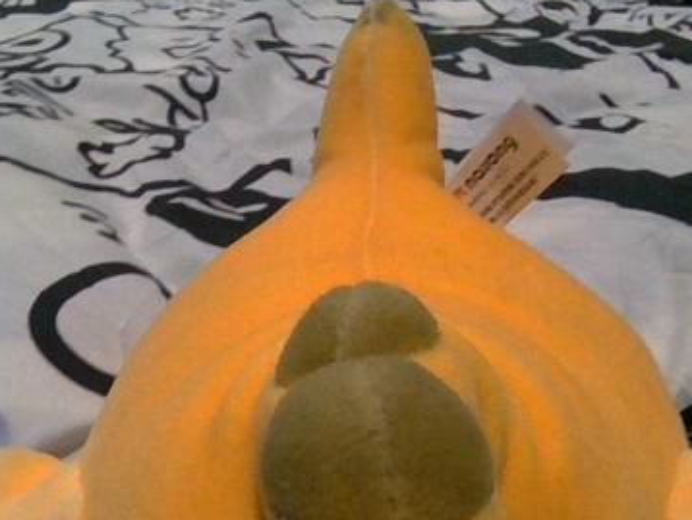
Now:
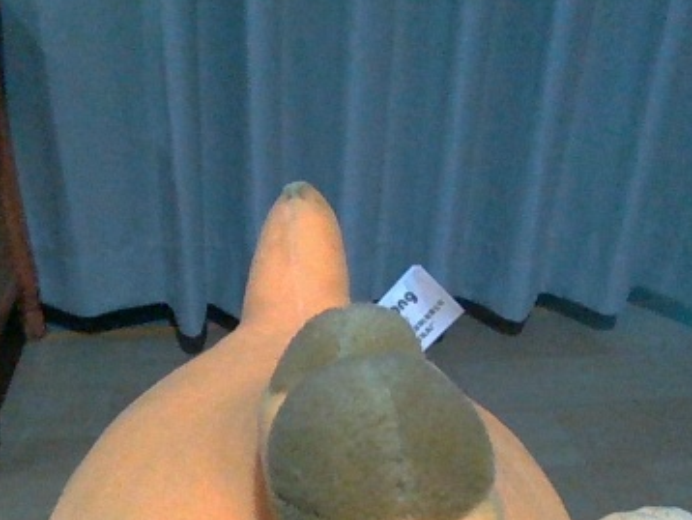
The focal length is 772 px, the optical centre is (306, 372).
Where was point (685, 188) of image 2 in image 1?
hidden
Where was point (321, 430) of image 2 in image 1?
moved
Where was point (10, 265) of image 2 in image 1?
hidden
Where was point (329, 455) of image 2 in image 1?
moved
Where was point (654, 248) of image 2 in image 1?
hidden
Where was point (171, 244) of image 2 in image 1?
hidden
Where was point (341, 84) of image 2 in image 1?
hidden
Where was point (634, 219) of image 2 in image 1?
hidden
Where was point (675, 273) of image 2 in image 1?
hidden
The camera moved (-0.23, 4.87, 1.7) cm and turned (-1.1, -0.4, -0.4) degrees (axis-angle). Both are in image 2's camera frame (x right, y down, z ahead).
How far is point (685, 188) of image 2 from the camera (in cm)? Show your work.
In image 1: hidden, so can't triangulate
Depth ~ 124.7 cm
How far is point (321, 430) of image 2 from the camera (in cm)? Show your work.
In image 1: it moved, so can't triangulate
Depth ~ 7.5 cm
